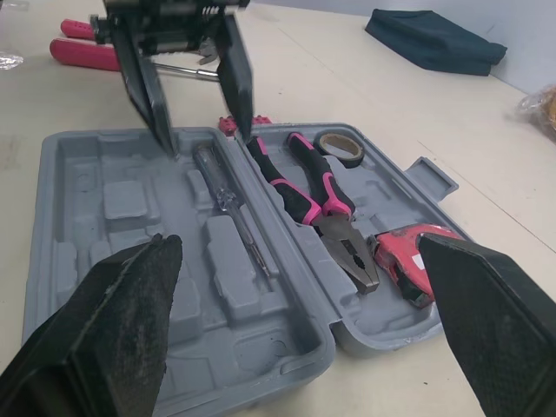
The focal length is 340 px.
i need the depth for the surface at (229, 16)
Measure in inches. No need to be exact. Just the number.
8
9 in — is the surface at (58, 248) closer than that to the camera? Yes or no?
yes
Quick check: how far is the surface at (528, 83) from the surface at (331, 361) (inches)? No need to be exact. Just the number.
30
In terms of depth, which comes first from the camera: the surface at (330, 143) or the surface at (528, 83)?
surface at (330, 143)
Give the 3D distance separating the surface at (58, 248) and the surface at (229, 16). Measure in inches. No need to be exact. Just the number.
6
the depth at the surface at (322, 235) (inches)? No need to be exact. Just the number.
8
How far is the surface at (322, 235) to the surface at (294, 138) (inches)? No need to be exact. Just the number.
4
